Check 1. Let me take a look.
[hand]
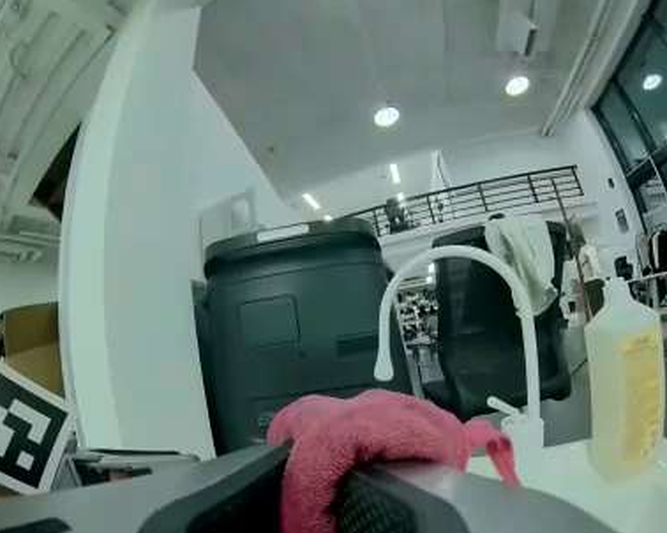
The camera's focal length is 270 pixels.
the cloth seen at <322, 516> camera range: 0.07 metres
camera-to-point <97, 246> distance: 0.45 metres
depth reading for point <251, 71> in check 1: 4.21 metres
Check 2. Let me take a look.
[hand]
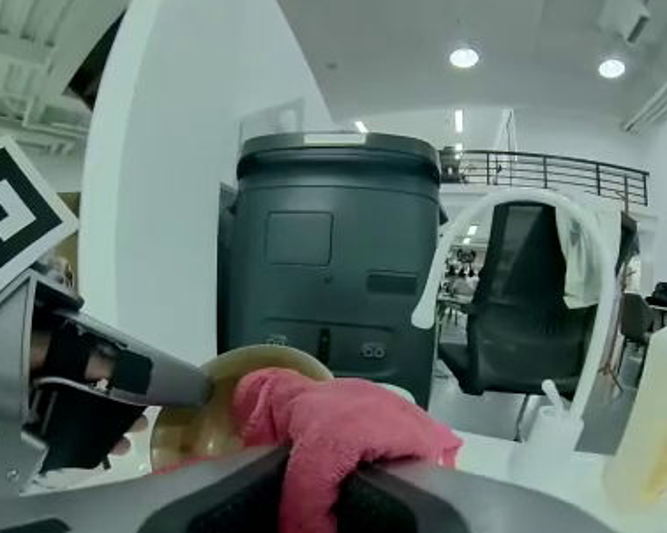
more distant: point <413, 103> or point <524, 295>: Point <413, 103>
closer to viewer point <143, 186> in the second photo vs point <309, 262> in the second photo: Point <143, 186> in the second photo
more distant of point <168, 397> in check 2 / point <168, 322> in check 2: Point <168, 322> in check 2
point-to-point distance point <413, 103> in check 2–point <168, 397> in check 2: 6.85 metres
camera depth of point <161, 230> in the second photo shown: 0.47 metres
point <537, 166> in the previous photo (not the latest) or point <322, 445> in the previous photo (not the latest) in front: Point <322, 445> in the previous photo (not the latest)
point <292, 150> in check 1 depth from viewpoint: 6.16 metres
